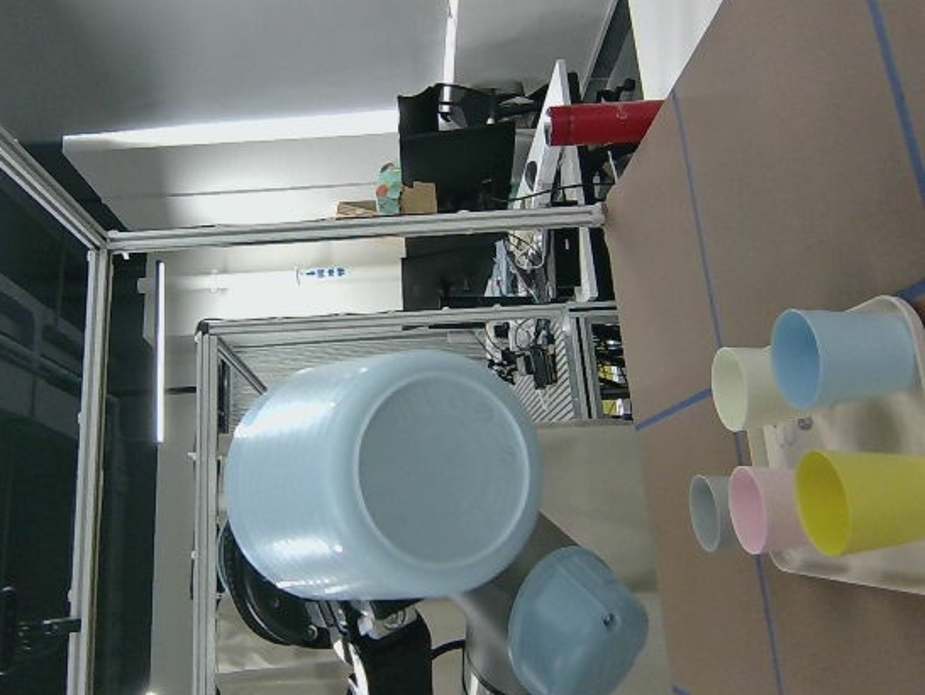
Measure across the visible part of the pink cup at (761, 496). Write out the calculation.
Actual size ≈ 6.8 cm
Endpoints: (756, 468), (773, 549)
Size in the image = √((773 - 756)² + (549 - 468)²) = 83 px
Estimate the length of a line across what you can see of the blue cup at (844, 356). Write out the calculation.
Actual size ≈ 6.5 cm
Endpoints: (844, 312), (844, 400)
Size in the image = 400 - 312 = 88 px
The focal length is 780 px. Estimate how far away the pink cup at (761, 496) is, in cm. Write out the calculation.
Depth = focal length × actual size / size in the image = 780 × 6.8 / 83 = 63.9 cm
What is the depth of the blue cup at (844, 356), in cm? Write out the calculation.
Depth = focal length × actual size / size in the image = 780 × 6.5 / 88 = 57.6 cm
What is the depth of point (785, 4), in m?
0.736
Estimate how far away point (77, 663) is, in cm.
120.6
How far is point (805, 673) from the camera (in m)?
0.777
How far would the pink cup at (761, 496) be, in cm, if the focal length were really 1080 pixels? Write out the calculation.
Depth = focal length × actual size / size in the image = 1080 × 6.8 / 83 = 88.5 cm
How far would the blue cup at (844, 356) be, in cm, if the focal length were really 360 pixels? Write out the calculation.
Depth = focal length × actual size / size in the image = 360 × 6.5 / 88 = 26.6 cm
